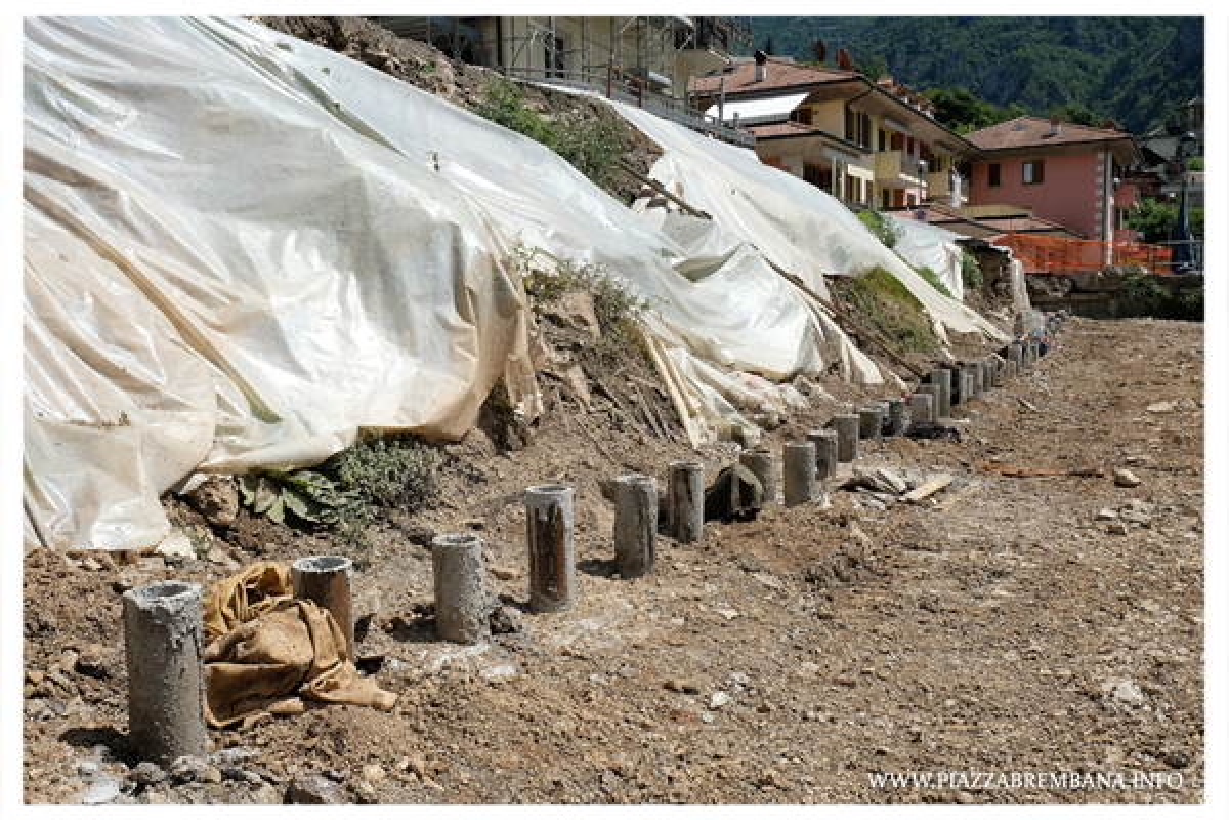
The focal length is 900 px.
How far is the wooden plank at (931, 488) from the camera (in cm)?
661.5
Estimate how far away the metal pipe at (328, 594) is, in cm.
337.5
